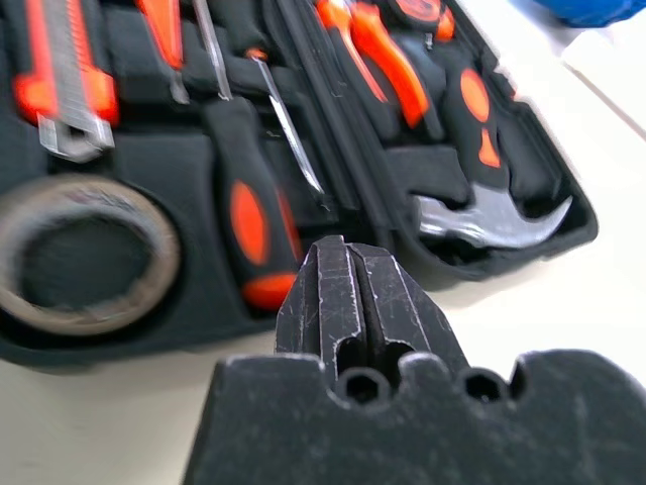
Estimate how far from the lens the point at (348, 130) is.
Estimated at 16.3 cm.
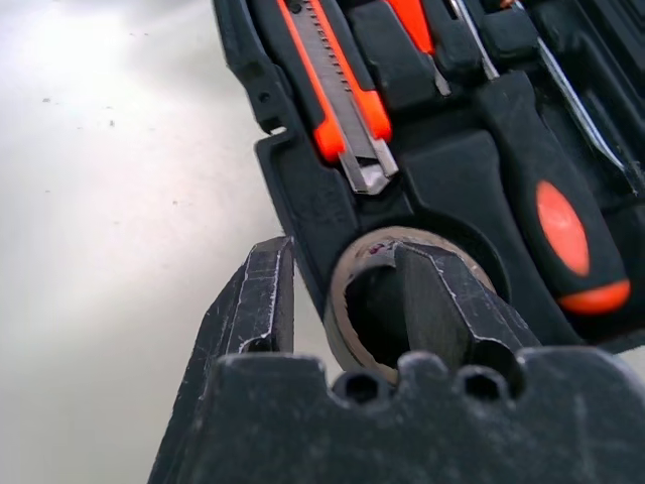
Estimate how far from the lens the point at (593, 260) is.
Estimated at 12.3 cm.
